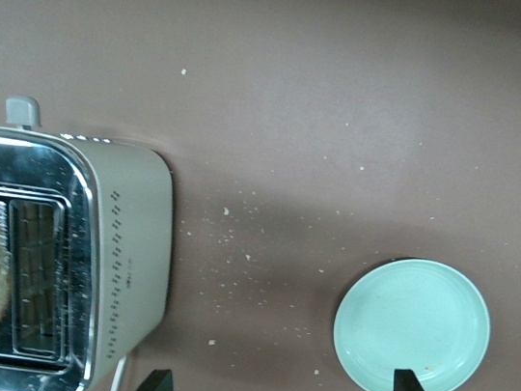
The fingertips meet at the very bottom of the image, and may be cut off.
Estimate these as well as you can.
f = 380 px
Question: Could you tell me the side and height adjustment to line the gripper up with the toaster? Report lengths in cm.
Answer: Left by 17.0cm; up by 2.3cm

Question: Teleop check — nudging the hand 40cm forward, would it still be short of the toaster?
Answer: No

